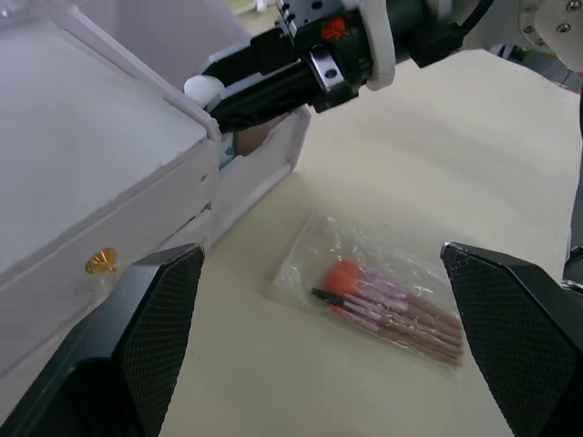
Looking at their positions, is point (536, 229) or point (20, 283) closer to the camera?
point (20, 283)

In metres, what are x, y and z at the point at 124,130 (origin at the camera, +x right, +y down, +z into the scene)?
(-0.078, -0.041, 0.169)

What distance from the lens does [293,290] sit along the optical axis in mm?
270

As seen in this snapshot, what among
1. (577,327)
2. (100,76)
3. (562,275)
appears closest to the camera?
(577,327)

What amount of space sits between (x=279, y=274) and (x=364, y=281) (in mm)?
67

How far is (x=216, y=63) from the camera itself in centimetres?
20.9

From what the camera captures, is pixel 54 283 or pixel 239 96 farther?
pixel 239 96

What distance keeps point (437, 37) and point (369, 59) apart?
4.0cm

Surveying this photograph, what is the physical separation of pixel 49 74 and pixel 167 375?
0.579 ft

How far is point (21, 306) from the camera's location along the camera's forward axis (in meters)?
0.13

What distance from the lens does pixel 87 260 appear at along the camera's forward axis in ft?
0.49

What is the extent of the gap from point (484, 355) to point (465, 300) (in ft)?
0.04

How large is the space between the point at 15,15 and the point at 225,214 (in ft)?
0.53

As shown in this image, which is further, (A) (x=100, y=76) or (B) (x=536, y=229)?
(B) (x=536, y=229)

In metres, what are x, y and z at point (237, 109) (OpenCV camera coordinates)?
(-0.029, -0.059, 0.198)

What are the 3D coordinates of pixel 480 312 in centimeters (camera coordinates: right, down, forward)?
(4.4, 2.2, 8.3)

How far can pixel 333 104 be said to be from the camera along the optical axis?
0.623ft

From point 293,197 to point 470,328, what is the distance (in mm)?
243

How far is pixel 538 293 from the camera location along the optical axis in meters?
0.07

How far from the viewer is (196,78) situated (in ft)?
0.68

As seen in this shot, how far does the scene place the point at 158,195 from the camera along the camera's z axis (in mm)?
169

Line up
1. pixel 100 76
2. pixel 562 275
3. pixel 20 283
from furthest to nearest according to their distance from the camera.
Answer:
pixel 562 275 > pixel 100 76 > pixel 20 283

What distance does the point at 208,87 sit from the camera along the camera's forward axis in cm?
20.4
